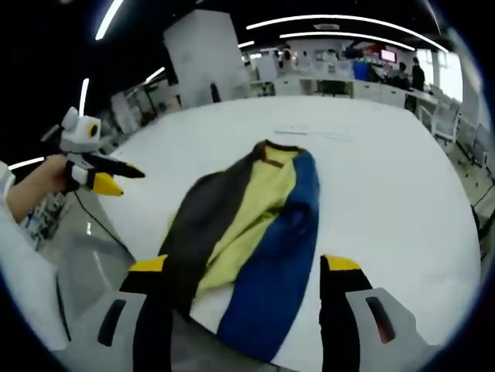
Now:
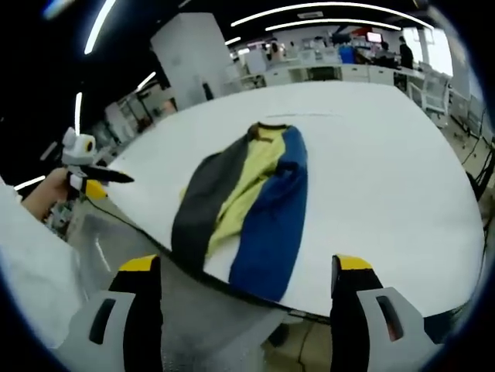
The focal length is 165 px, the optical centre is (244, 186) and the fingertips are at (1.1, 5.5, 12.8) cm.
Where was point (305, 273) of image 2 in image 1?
[302, 334]
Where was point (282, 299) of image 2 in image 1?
[274, 358]
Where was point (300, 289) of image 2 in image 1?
[295, 346]
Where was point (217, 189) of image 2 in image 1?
[212, 219]
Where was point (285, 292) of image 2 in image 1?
[278, 352]
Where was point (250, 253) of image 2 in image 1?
[244, 309]
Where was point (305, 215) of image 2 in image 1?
[312, 266]
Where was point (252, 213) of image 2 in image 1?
[251, 262]
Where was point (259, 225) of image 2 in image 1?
[258, 277]
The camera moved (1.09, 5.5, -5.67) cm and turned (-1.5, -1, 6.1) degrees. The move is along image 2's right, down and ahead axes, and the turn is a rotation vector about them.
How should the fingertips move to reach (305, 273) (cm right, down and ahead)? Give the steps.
In image 1: (302, 334)
Lens distortion: too large to triangulate
Depth: about 19.5 cm
Right of the camera: about 8.4 cm
Down from the camera: about 12.1 cm
Offset = (right, down, depth) - fingertips = (8.4, 12.1, 19.5) - (1.1, 5.5, 12.8) = (7.3, 6.6, 6.7) cm
Between the fingers? no
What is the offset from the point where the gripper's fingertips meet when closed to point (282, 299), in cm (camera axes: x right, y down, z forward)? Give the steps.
In image 1: (274, 358)
Lens distortion: too large to triangulate
Depth: about 17.8 cm
Right of the camera: about 5.1 cm
Down from the camera: about 15.2 cm
Offset = (right, down, depth) - fingertips = (5.1, 15.2, 17.8) - (1.1, 5.5, 12.8) = (4.0, 9.7, 5.0) cm
Between the fingers? no
